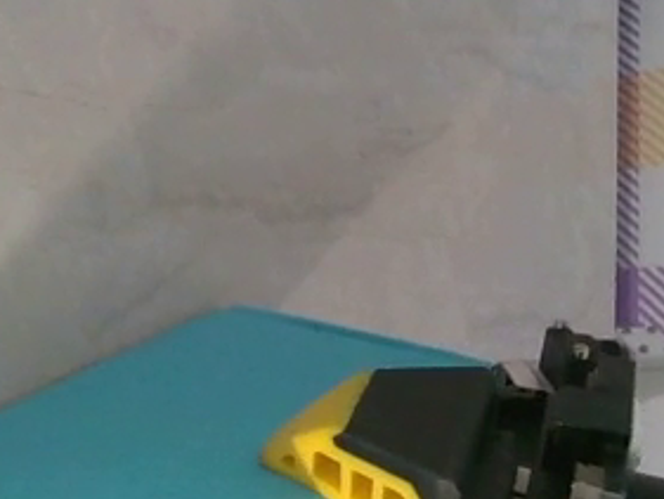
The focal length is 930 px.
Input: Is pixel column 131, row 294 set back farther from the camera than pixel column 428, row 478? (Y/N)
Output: Y.
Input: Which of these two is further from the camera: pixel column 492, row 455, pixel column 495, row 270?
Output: pixel column 495, row 270
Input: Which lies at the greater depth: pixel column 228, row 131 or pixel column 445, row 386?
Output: pixel column 228, row 131
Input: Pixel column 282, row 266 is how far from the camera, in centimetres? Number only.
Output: 45
